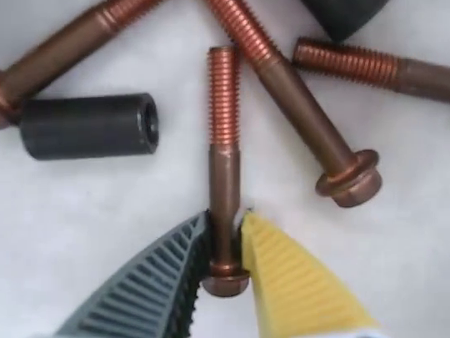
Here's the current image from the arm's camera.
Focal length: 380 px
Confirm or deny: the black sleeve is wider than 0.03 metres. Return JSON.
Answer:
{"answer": false}
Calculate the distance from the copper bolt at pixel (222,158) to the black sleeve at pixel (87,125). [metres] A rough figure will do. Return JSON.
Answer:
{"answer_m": 0.04}
